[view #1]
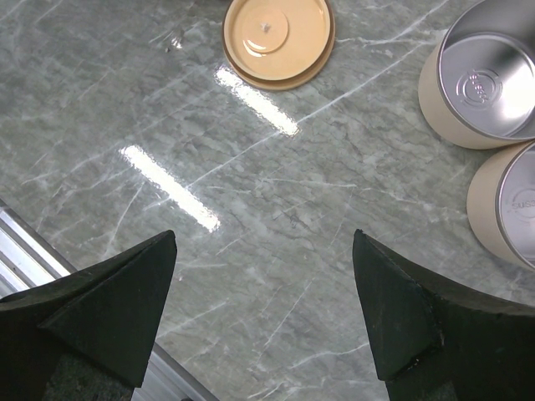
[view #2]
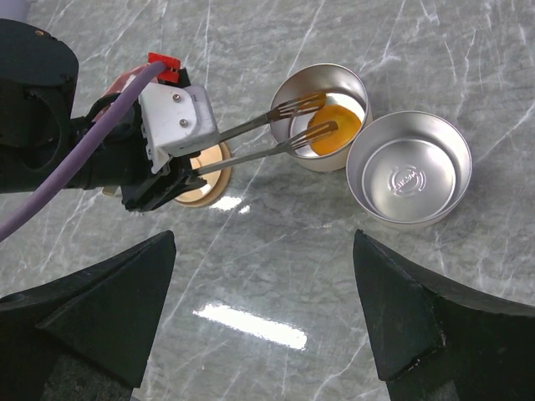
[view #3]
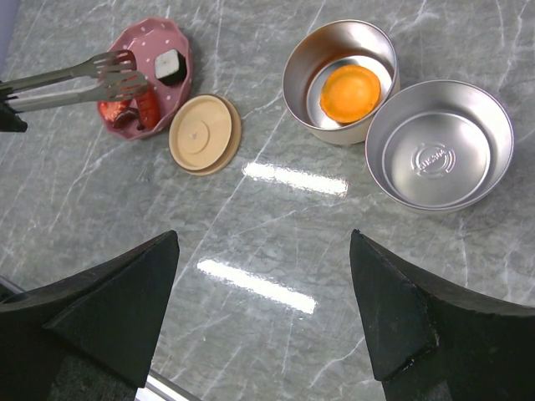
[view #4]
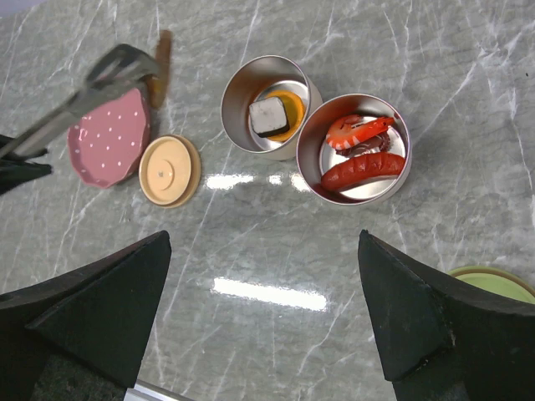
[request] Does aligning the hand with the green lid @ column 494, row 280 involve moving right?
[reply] yep
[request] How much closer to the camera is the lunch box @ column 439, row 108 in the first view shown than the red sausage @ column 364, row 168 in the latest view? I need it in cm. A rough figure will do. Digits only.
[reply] 8
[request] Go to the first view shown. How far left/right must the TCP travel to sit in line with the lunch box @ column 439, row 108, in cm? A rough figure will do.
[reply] 14 to the right
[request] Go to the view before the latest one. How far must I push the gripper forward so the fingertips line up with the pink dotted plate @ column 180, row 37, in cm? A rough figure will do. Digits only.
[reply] 41
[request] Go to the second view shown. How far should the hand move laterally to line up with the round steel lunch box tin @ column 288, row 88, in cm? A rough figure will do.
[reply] 2 to the right
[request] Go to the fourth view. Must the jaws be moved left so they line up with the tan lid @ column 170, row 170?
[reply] yep
